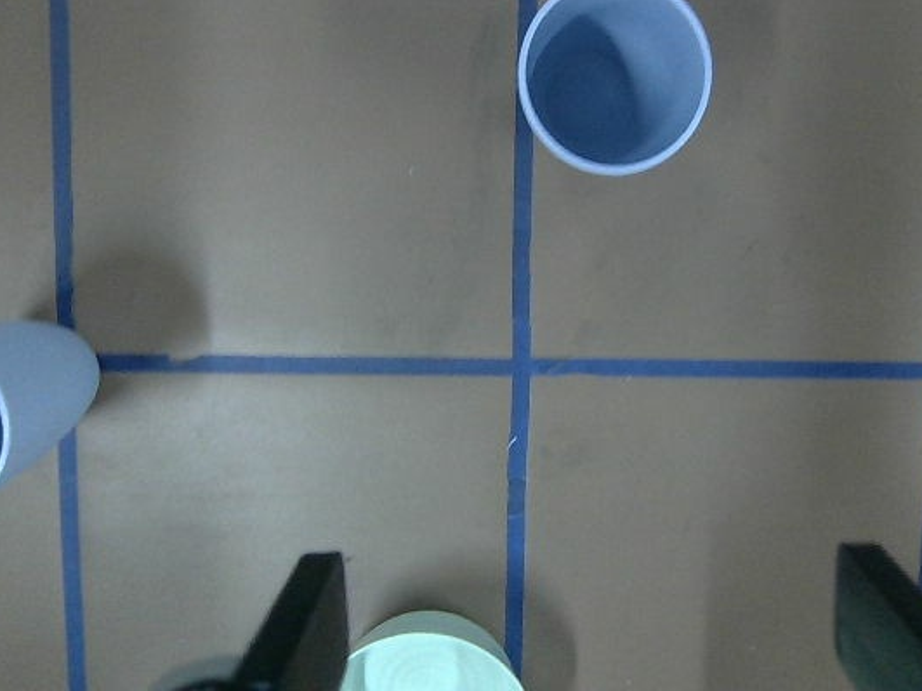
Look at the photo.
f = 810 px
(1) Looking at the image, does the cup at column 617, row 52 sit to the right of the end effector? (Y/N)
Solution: Y
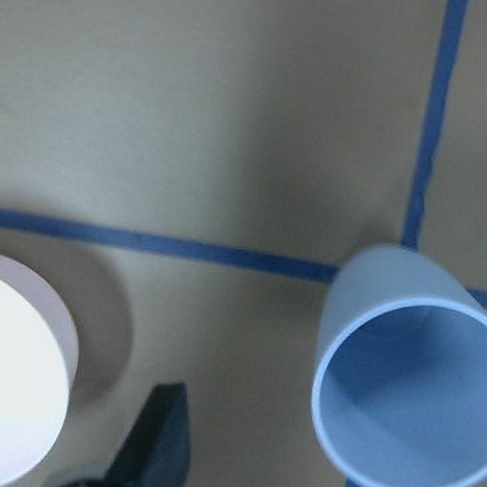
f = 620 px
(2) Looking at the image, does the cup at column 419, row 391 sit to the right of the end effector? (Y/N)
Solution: Y
